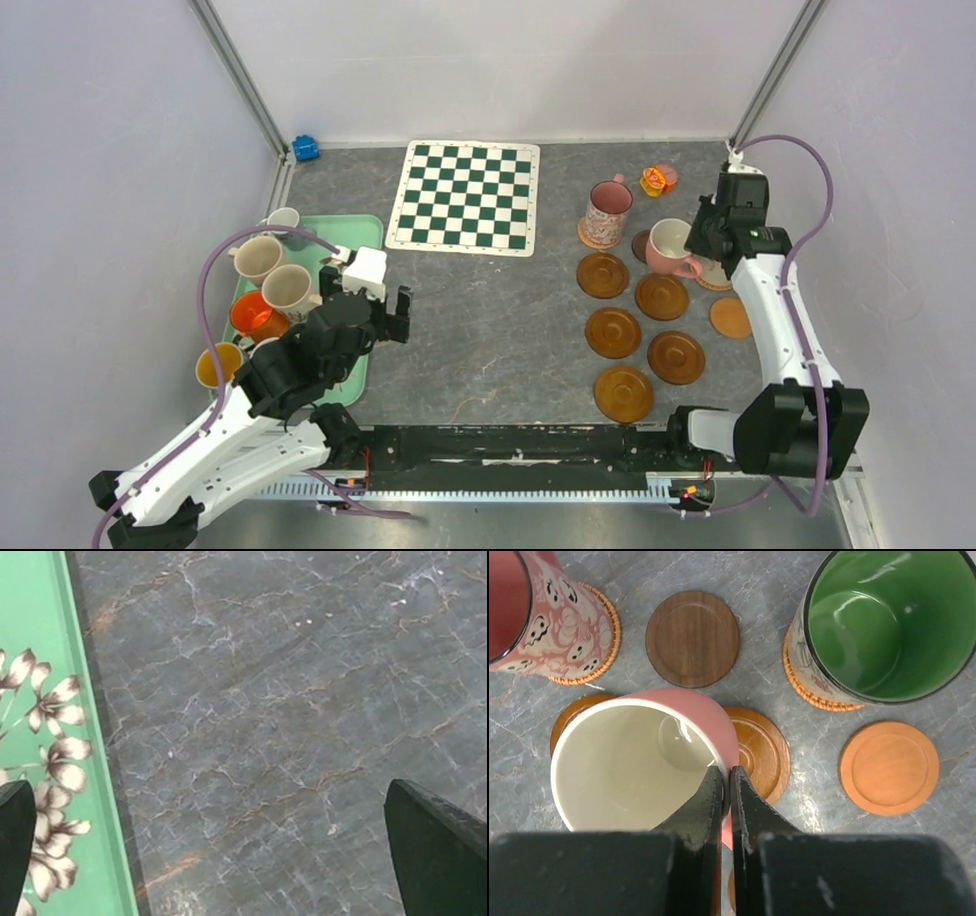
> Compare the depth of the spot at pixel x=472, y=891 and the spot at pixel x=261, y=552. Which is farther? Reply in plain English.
Out of the spot at pixel x=472, y=891 and the spot at pixel x=261, y=552, the one further from the camera is the spot at pixel x=261, y=552.
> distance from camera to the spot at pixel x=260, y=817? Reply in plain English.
From where the picture was taken, the spot at pixel x=260, y=817 is about 0.362 m away.
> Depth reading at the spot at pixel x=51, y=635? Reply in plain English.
From where the picture was taken, the spot at pixel x=51, y=635 is about 0.396 m away.
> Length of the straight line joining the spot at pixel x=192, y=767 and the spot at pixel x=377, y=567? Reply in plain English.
Measured in 3D, the distance from the spot at pixel x=192, y=767 to the spot at pixel x=377, y=567 is 0.176 m.
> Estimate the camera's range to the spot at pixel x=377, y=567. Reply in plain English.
The spot at pixel x=377, y=567 sits 0.397 m from the camera.
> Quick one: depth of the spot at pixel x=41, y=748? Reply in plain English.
The spot at pixel x=41, y=748 lies at roughly 0.377 m from the camera.
